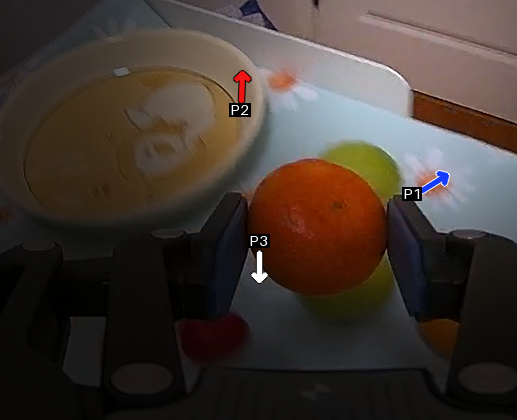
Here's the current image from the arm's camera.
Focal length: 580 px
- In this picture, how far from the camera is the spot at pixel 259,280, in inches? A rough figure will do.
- 13 inches
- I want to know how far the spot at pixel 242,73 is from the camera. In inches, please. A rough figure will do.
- 17 inches
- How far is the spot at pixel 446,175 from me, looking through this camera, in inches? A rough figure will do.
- 14 inches
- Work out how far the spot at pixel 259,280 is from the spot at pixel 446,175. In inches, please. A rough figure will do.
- 5 inches
